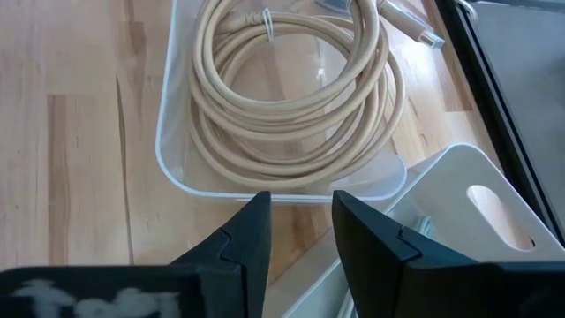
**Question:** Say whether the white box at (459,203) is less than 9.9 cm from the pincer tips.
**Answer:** No

